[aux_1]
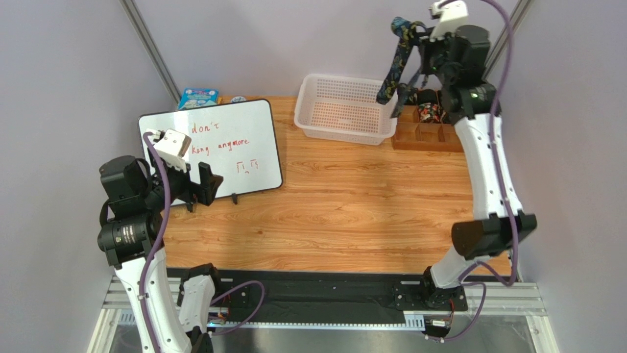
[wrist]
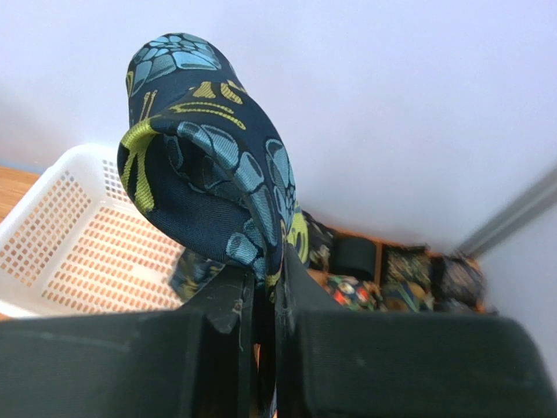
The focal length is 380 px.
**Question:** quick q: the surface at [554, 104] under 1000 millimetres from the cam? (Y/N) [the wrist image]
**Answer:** Y

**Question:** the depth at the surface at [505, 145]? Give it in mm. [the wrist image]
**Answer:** 456 millimetres

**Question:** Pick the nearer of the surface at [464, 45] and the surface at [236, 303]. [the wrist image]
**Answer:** the surface at [236, 303]

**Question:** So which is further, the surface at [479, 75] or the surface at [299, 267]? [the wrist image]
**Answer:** the surface at [479, 75]

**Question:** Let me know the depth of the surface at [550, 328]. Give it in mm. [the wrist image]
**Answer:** 495 millimetres

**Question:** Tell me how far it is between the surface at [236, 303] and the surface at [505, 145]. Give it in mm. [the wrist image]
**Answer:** 477 millimetres

